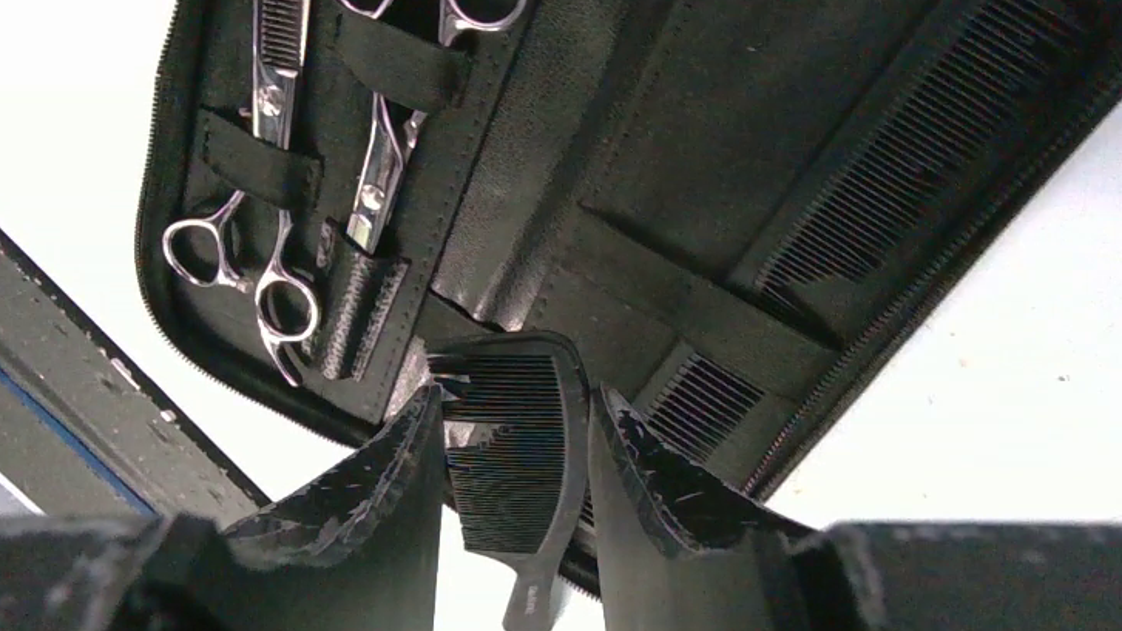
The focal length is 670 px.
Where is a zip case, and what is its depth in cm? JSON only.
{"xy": [723, 158], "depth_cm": 16.4}
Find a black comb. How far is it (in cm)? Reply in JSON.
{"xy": [510, 377], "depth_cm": 13.9}
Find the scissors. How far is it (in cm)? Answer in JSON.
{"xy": [392, 142], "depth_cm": 18.5}
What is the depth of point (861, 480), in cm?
21.1
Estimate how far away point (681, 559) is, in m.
0.063
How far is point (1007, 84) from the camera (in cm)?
13.9
